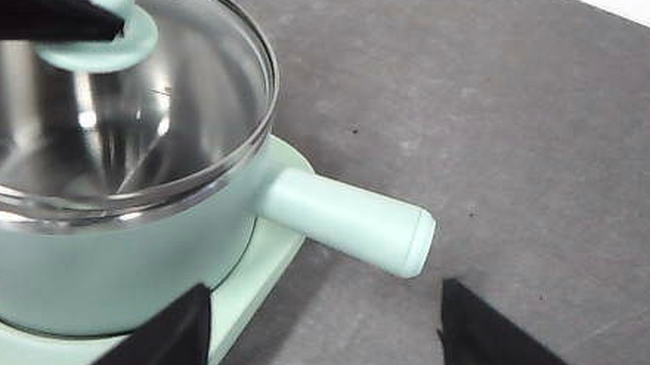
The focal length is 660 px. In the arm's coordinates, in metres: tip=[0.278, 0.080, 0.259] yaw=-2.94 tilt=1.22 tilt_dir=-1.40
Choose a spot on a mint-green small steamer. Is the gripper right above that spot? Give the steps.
Mint-green small steamer: pixel (62, 250)
Spot straight below the gripper: below the picture
Offset right in the picture ≈ -0.088 m
Offset up in the picture ≈ 0.086 m
Picture right, in the arm's axes = (cos(yaw), sin(yaw)) = (cos(-2.94), sin(-2.94)) = (-0.980, -0.200)
Picture up, in the arm's axes = (-sin(yaw), cos(yaw)) = (0.200, -0.980)
Move = offset right × picture right + offset up × picture up = -0.088 × (-0.980, -0.200) + 0.086 × (0.200, -0.980) = (0.103, -0.067) m
New position = tip + move = (0.278, 0.080) + (0.103, -0.067) = (0.381, 0.013) m
Length of the move = √(0.103² + (-0.067)²) = 0.123 m
Lined up (within 0.02 m)? 0.123 ≥ 0.02, so no
